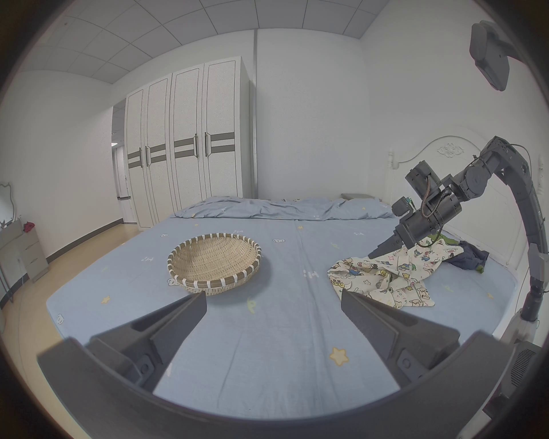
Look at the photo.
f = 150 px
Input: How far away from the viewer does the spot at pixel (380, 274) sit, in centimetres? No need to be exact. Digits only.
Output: 36
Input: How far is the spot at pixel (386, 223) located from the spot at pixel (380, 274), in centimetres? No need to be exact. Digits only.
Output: 63
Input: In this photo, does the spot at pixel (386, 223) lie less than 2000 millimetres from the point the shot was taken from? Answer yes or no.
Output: Yes
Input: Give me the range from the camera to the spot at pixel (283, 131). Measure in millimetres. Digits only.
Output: 1678
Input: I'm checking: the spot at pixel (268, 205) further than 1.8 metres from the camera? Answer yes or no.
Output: No
